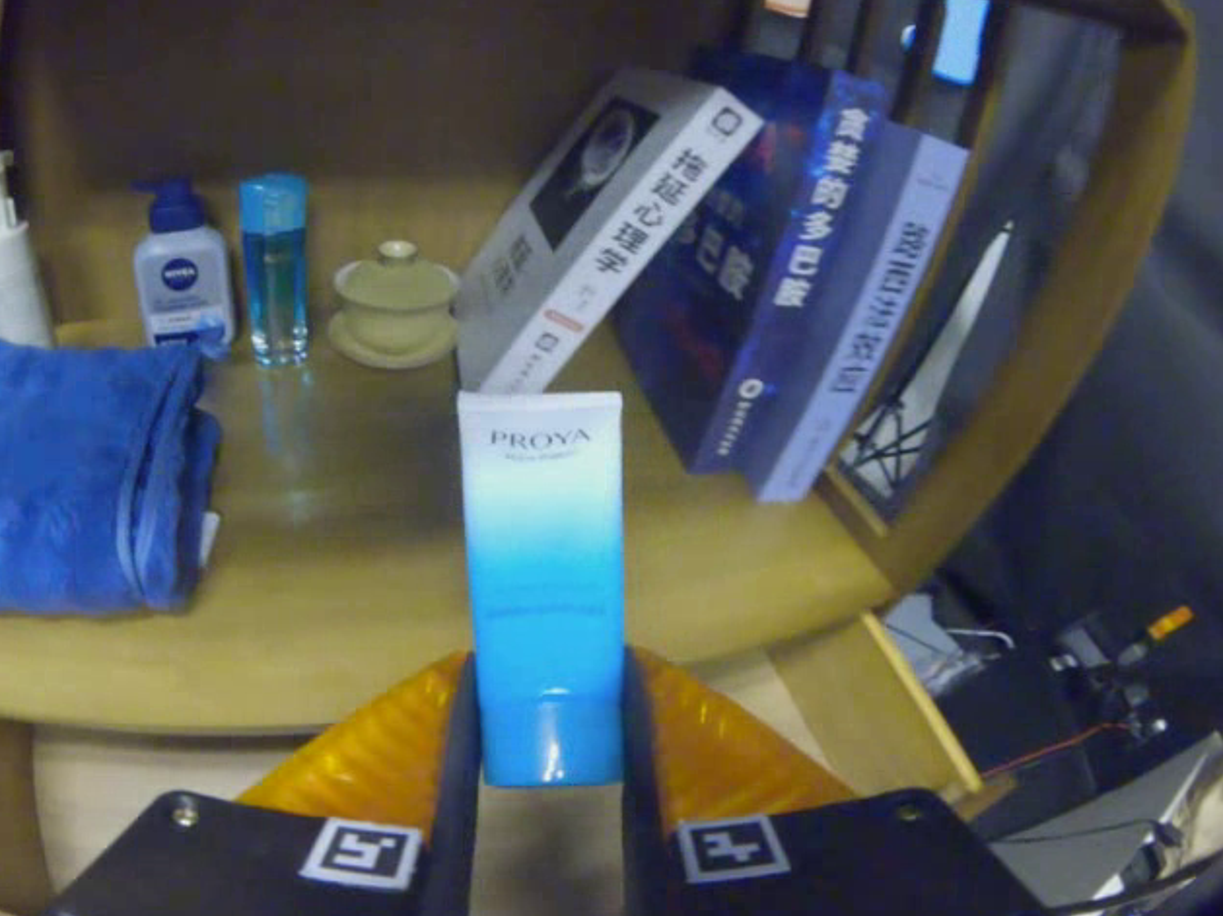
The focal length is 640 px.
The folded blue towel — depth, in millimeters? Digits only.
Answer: 201
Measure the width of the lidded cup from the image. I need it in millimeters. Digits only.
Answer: 72
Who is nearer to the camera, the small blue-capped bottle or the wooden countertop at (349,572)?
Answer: wooden countertop
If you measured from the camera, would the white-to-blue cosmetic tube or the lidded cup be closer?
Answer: white-to-blue cosmetic tube
